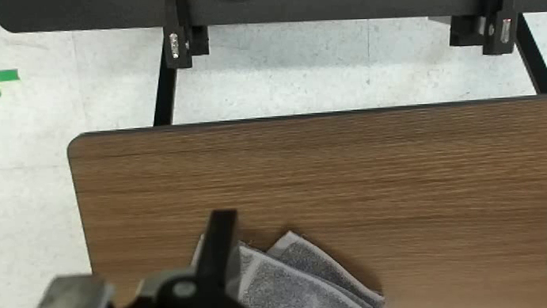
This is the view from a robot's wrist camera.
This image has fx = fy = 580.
the point at [472, 135] distance to camera	54 cm
the point at [329, 230] distance to camera	57 cm
the point at [264, 38] distance to camera	120 cm
the point at [137, 208] distance to camera	57 cm
the point at [383, 123] distance to camera	54 cm
the point at [359, 62] distance to camera	121 cm
depth of the point at [150, 101]	124 cm
